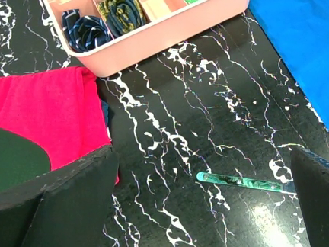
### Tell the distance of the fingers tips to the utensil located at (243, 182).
26.9 cm

